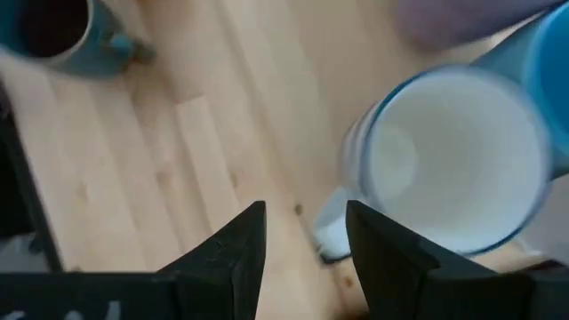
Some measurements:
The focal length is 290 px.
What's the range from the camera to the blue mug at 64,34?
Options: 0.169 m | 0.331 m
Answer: 0.331 m
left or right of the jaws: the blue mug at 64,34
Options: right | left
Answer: left
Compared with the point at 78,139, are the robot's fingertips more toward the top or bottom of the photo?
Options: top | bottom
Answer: bottom
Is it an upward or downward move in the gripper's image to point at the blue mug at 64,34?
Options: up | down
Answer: up
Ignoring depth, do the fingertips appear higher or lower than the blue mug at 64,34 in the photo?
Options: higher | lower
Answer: lower
